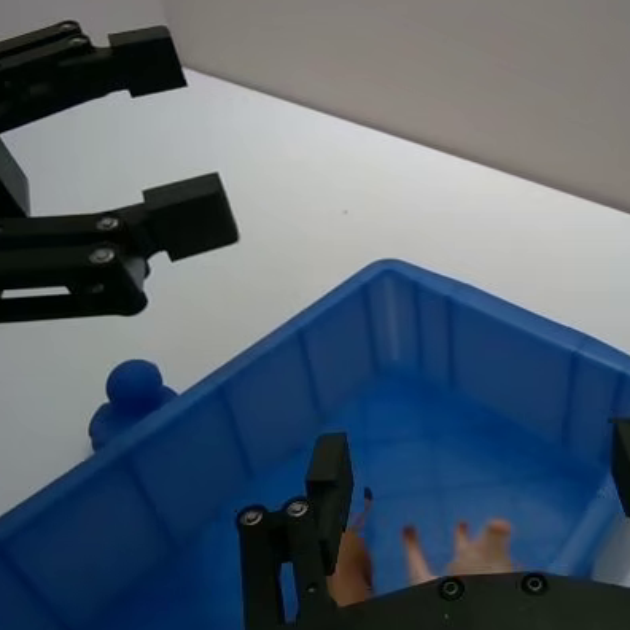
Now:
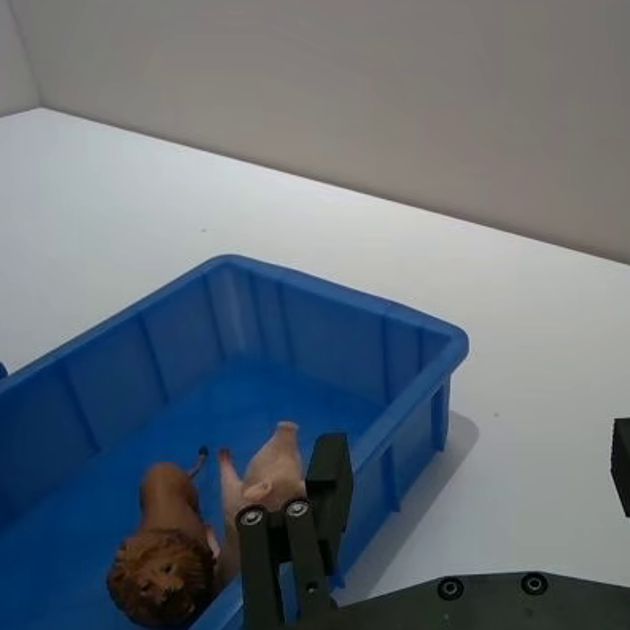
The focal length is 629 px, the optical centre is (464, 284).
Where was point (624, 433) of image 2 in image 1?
on the gripper
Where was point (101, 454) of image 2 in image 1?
[255, 478]
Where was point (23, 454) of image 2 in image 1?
[182, 483]
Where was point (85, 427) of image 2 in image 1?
[241, 451]
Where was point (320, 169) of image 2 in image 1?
[467, 146]
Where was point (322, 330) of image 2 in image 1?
[494, 355]
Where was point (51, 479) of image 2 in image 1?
[208, 506]
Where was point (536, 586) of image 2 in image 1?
on the gripper
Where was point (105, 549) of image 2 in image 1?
hidden
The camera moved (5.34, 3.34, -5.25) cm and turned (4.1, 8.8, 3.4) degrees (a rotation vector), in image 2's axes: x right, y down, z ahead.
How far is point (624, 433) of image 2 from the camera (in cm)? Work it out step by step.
Match in image 1: it moves with the camera, so can't triangulate
Estimated depth ≈ 16.7 cm
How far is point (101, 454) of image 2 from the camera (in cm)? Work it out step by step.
Match in image 1: (255, 478)
Lens distortion: small
Corrected for the turn = (255, 478) rotated by (-4.1, -8.8, -3.4) degrees = (148, 560)
Parallax in y = 560 − 454 = 106 px
Pixels from centre = 560 − 284 = 276 px
Depth = (focal length × move down − pixels from centre × move ahead) / parallax = (629 × 3.34 − 276 × (-5.25)) / 106 = (2100.86 − (-1449)) / 106 = 3549.86 / 106 = 33.5 cm
